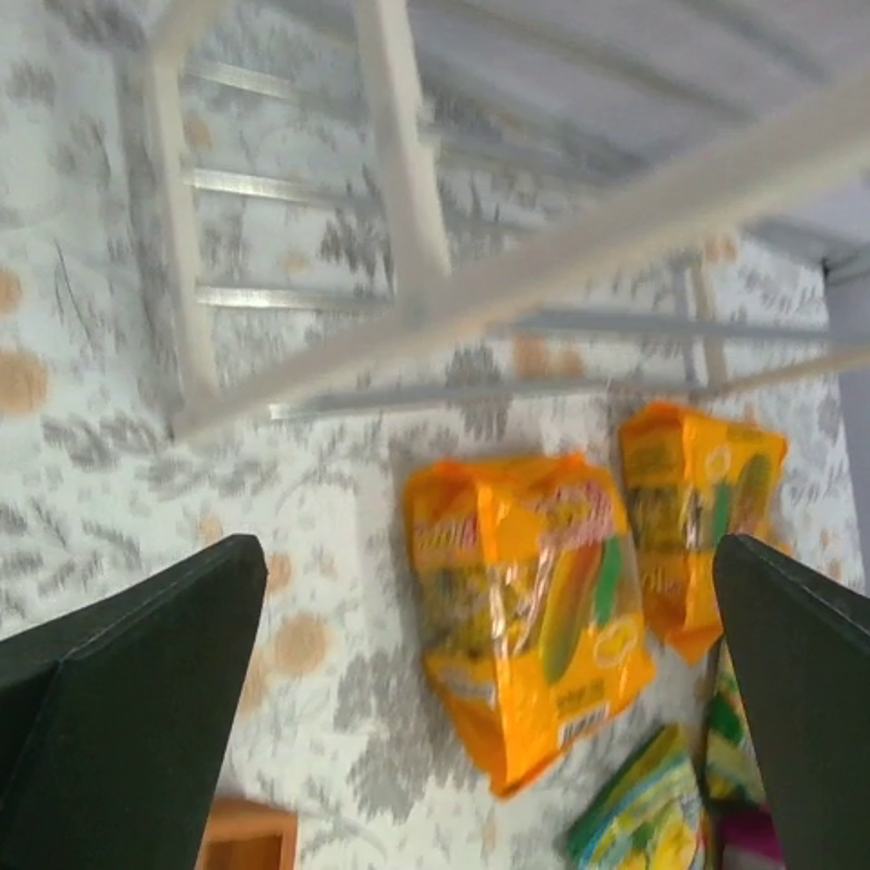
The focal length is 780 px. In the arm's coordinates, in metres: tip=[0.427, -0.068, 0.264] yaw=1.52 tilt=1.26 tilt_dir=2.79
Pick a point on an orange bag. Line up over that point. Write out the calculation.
Orange bag: at (541, 666)
Going straight down, the gripper lands at: (92, 603)
Error right in the image: about 0.207 m
Error up in the image: about -0.025 m
Image right, in the arm's axes = (cos(yaw), sin(yaw)) = (cos(1.52), sin(1.52)) = (0.051, 0.999)
Image up, in the arm's axes = (-sin(yaw), cos(yaw)) = (-0.999, 0.051)
Move = error right * image right + error up * image up = 0.207 * (0.051, 0.999) + (-0.025) * (-0.999, 0.051) = (0.036, 0.206) m
Goal = tip + move = (0.427, -0.068) + (0.036, 0.206) = (0.463, 0.138) m
Distance to move = sqrt(0.036^2 + 0.206^2) = 0.209 m
Lined up to begin with (within 0.02 m)? 0.209 >= 0.02, so no
